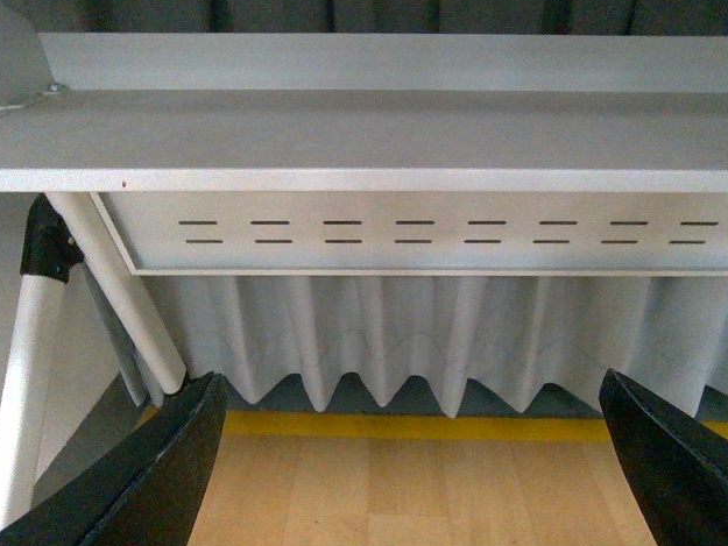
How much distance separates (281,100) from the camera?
51.5 centimetres

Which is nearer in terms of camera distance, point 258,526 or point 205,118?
point 205,118

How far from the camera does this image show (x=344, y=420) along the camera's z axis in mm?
833

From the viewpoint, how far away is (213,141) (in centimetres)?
41.8

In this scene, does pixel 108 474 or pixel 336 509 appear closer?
pixel 108 474

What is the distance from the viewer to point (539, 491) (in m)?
0.706

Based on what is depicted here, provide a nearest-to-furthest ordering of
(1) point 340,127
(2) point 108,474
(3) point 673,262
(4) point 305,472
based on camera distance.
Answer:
(2) point 108,474, (1) point 340,127, (3) point 673,262, (4) point 305,472

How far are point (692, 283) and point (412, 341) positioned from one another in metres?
0.406

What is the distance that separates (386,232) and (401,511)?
1.376 feet

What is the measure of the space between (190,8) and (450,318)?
522mm

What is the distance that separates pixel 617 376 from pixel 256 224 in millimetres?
506

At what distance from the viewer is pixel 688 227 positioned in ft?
1.842

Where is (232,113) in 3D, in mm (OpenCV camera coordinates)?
(-134, -163, 474)

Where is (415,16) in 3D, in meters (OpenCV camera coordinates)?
(0.058, -0.292, 0.529)

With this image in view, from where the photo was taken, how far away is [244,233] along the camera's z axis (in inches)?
22.41

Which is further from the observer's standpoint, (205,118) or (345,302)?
(345,302)

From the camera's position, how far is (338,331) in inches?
28.84

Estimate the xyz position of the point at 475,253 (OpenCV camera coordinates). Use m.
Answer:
(0.143, -0.025, 0.595)

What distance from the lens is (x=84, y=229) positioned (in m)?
0.513

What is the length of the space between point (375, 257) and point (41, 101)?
0.414m

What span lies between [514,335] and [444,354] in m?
0.115

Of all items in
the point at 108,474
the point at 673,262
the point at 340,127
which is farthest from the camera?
the point at 673,262

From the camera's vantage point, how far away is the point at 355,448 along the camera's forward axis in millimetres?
782
